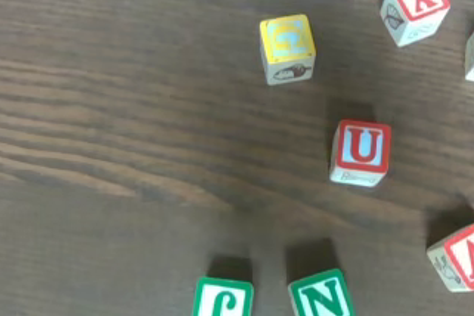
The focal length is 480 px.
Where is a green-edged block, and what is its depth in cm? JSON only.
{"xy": [321, 296], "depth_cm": 25.7}
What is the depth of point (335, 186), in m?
0.304
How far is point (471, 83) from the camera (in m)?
0.324
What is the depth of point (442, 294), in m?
0.290
